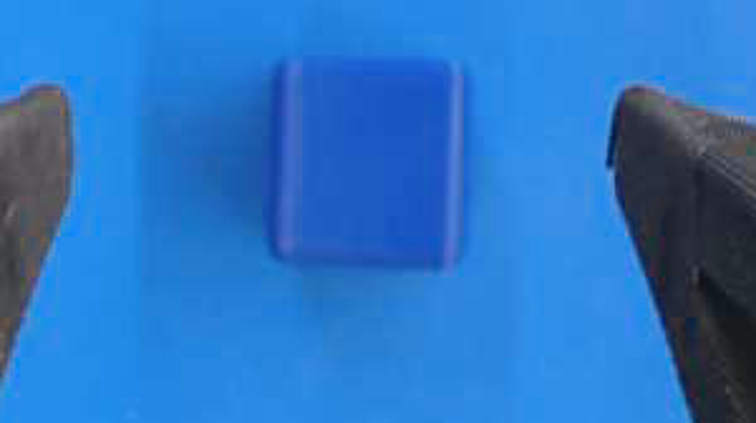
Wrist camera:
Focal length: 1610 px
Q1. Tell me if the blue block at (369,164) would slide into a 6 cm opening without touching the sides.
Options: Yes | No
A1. Yes

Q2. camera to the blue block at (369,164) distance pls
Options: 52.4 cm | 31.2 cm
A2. 31.2 cm

